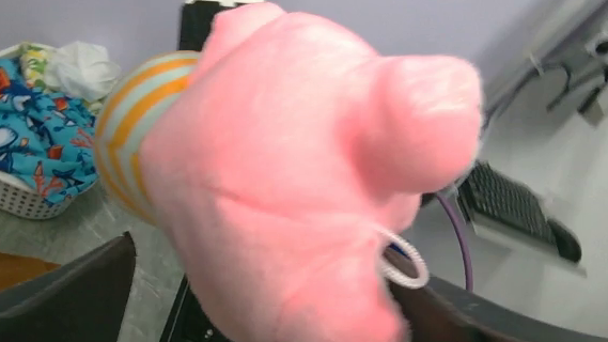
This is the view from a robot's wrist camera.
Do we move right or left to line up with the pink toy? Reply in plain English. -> For alignment with the pink toy, the direction of travel is right.
